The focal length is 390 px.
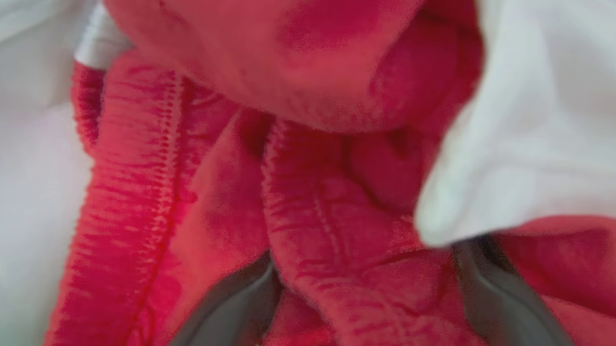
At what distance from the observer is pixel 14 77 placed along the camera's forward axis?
20.4 centimetres

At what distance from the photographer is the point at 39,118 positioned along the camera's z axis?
0.671 feet

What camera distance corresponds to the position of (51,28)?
203 millimetres

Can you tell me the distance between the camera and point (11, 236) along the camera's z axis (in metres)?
0.208

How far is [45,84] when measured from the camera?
8.02 inches

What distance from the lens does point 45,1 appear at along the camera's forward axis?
0.664 feet

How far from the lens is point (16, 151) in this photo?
0.675 ft

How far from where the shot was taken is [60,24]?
0.202 metres
